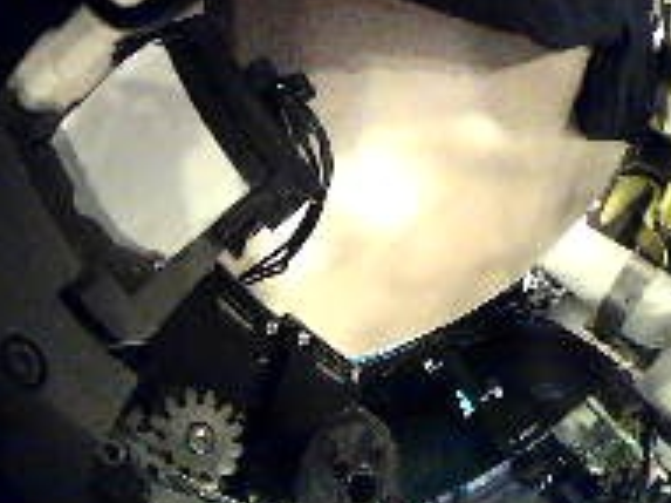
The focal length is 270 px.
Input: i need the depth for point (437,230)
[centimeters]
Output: 16.0 centimeters, roughly.
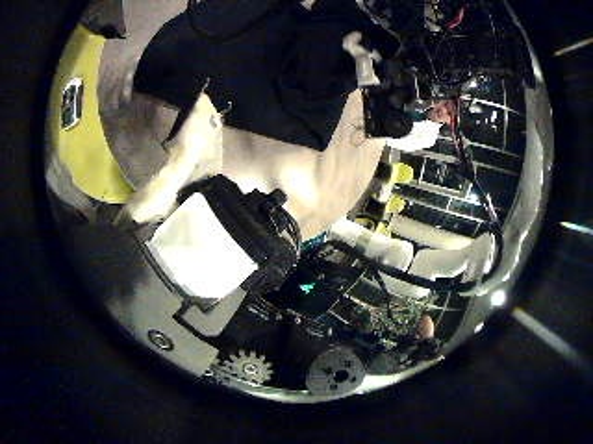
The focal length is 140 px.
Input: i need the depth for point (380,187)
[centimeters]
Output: 340.4 centimeters, roughly.
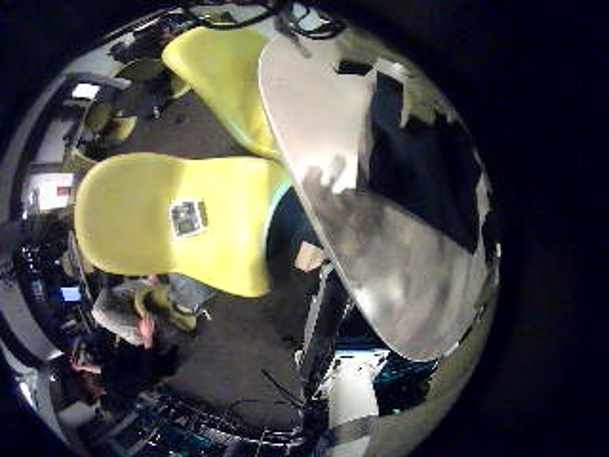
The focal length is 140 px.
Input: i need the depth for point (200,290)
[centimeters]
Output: 98.4 centimeters, roughly.
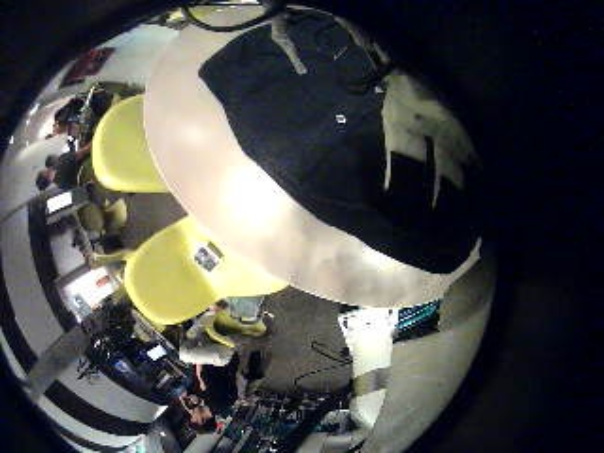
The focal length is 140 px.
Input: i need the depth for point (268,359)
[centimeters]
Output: 116.9 centimeters, roughly.
